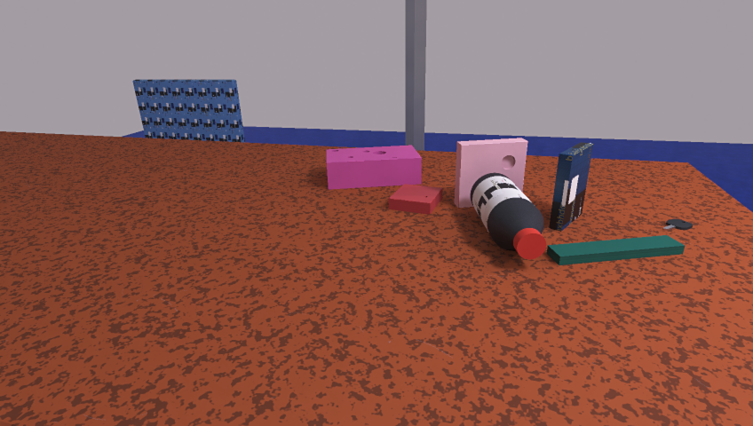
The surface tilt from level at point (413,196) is 1 deg.
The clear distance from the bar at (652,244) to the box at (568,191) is 0.051 m.
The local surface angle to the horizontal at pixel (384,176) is 90 deg.
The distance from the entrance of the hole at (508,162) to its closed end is 0.006 m.
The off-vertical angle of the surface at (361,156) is 88 deg.
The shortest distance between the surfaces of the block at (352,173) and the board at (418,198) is 0.044 m.
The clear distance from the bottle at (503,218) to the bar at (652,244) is 0.011 m.
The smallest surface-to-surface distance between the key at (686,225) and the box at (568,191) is 0.094 m.
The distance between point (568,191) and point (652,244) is 0.105 m.
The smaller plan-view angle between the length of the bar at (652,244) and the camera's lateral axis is 8 deg.
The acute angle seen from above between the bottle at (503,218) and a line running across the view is 89 deg.
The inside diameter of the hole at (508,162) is 0.021 m.
